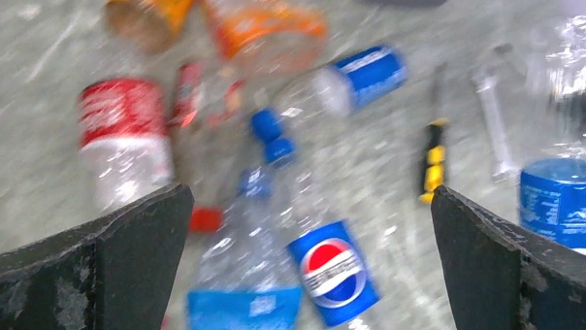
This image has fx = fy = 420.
If the bottle at x=335, y=274 were nudged slightly rightward in the image, would it get farther sideways from the red cap at x=206, y=217?
Yes.
If the arm was aimed at the red cap at x=206, y=217 but stopped at the bottle at x=335, y=274, on which side of its target did it miss, left or right?
Right.
